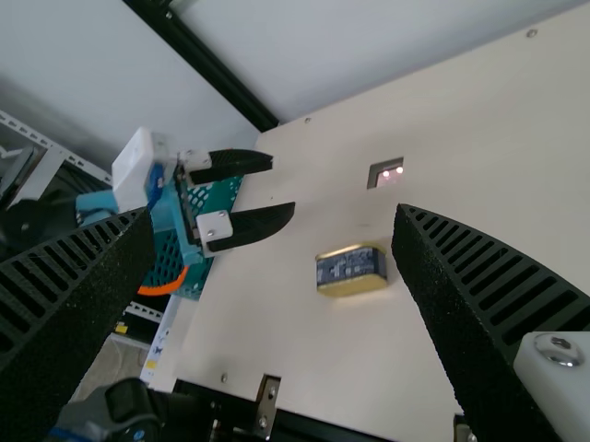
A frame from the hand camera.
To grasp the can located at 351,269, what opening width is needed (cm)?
6.8 cm
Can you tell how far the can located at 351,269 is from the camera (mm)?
478 mm
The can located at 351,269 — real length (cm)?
9.7 cm
